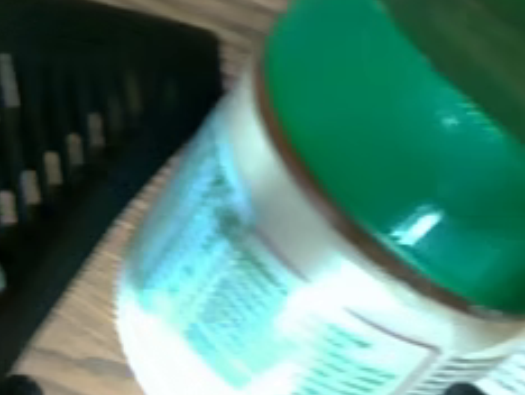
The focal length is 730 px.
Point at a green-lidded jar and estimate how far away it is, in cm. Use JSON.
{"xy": [434, 176], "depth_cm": 9.2}
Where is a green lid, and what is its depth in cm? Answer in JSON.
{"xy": [472, 129], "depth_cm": 9.0}
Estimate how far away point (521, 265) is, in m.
0.09
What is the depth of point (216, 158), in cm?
11.1
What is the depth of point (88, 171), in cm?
11.8
